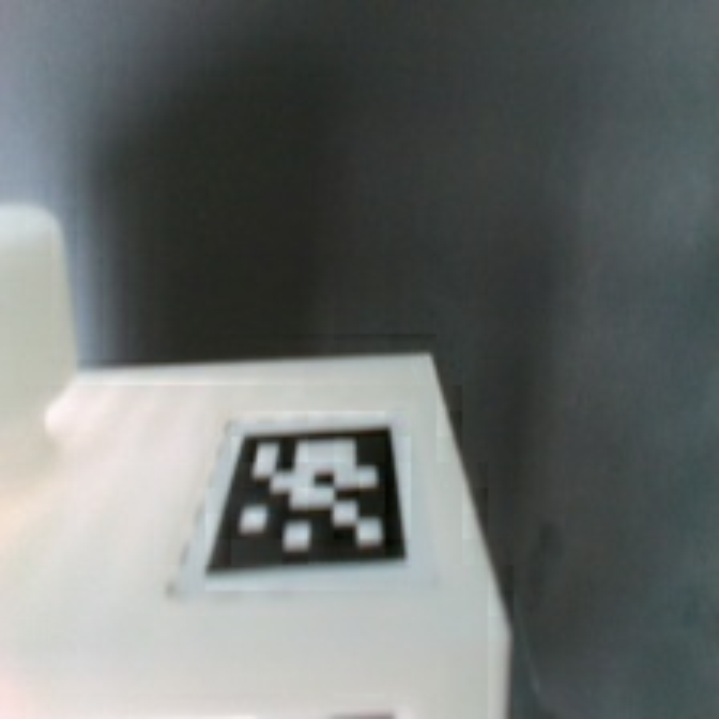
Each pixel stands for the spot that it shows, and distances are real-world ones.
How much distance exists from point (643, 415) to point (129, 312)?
123 mm

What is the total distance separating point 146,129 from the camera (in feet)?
0.370

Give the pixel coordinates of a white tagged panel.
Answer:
[306,515]

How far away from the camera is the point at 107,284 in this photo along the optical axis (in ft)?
0.389

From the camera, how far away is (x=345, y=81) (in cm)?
11.0

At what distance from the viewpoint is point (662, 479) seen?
0.411ft

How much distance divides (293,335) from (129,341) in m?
0.039

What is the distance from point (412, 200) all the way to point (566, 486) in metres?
0.056

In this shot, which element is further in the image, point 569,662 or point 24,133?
point 569,662

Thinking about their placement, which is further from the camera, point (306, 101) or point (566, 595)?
point (566, 595)

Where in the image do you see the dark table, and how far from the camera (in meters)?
(547,290), 0.118 meters

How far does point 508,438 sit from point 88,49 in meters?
0.108

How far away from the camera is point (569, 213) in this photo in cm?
11.5

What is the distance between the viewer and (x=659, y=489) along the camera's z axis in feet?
0.412

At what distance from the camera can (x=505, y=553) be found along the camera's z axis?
5.10 inches

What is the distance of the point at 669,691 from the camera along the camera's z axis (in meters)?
0.136

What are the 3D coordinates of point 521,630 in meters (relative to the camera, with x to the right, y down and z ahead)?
(0.041, 0.041, 0.133)

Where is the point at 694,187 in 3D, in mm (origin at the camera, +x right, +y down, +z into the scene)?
(74, -21, 113)
